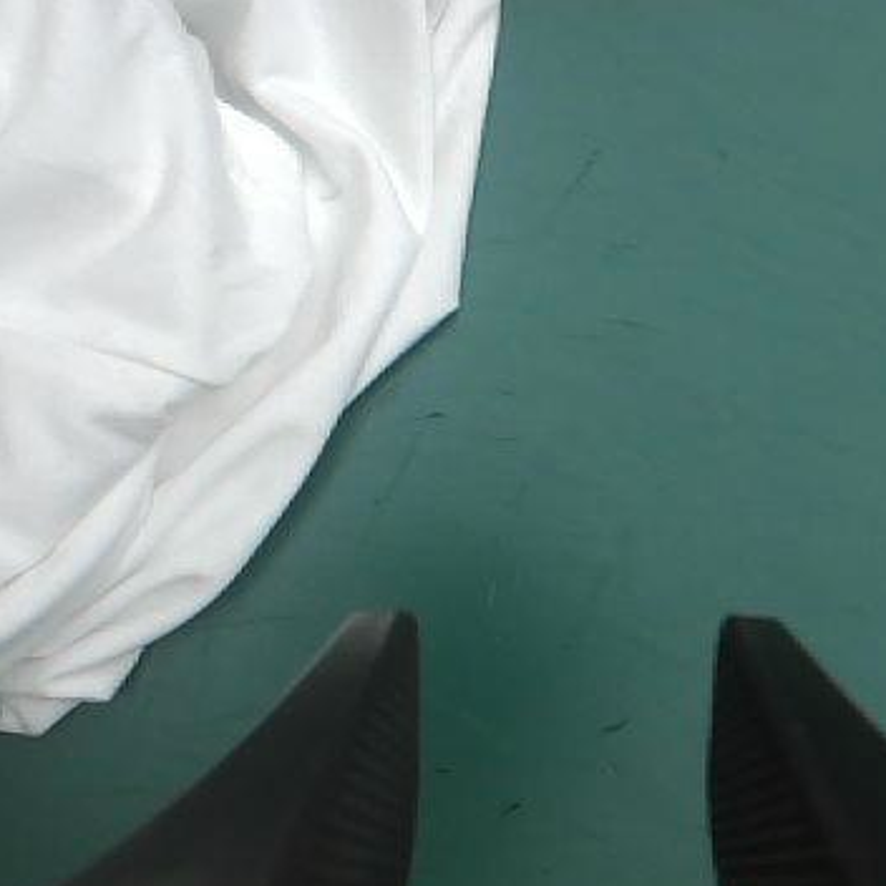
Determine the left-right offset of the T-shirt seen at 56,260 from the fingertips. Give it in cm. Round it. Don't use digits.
left: eleven centimetres

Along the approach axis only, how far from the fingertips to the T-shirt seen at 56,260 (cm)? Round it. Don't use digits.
seventeen centimetres

